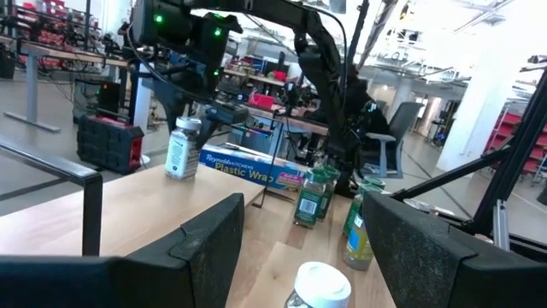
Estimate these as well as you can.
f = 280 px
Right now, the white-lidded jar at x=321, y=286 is 13.7cm from the gripper tips.
